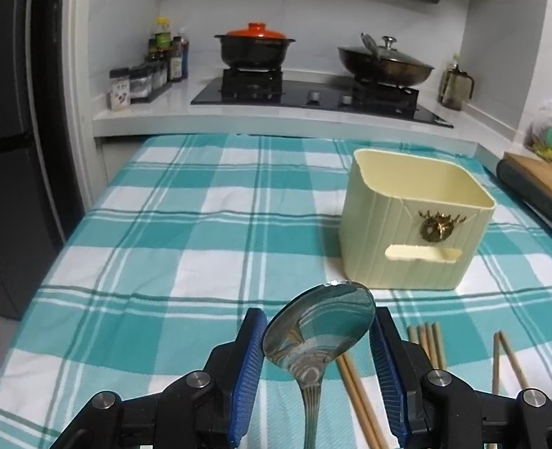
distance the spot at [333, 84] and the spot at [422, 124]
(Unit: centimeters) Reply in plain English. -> The distance of the spot at [333, 84] from the spot at [422, 124] is about 49.0 centimeters.
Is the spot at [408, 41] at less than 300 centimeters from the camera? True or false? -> True.
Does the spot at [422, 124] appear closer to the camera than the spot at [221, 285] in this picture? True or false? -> False.
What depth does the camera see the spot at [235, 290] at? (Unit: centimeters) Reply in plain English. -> Relative to the camera, the spot at [235, 290] sits at a depth of 35.3 centimeters.
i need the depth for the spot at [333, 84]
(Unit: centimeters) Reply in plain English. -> The estimated depth of the spot at [333, 84] from the camera is 117.7 centimeters.
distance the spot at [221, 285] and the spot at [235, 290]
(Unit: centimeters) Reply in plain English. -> Going straight from the spot at [221, 285] to the spot at [235, 290] covers 1.8 centimeters.
